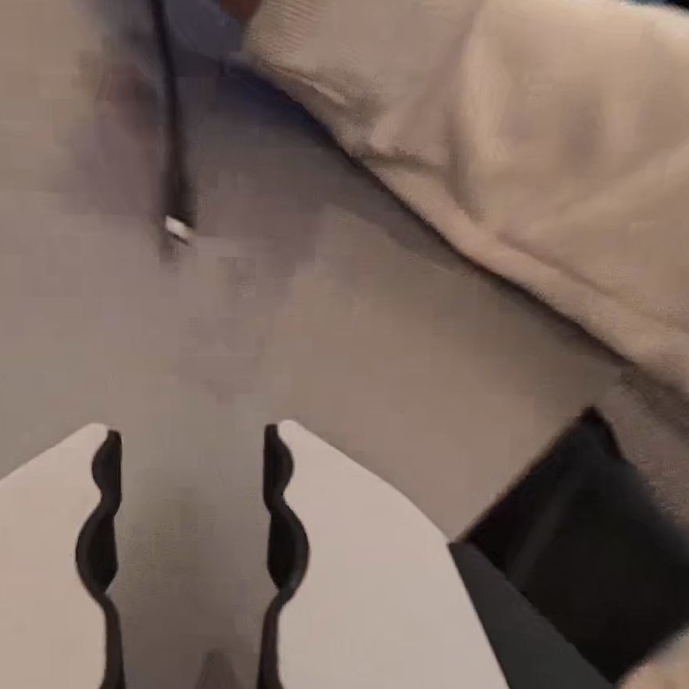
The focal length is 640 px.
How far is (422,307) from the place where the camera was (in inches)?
12.19

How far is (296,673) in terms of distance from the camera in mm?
68

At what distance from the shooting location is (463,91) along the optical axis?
304mm

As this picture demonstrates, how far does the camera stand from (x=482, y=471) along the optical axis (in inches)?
10.23

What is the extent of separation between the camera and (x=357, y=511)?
0.099 meters

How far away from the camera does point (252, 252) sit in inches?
11.19

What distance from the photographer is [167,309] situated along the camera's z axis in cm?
24.3

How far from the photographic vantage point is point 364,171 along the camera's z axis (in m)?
0.358
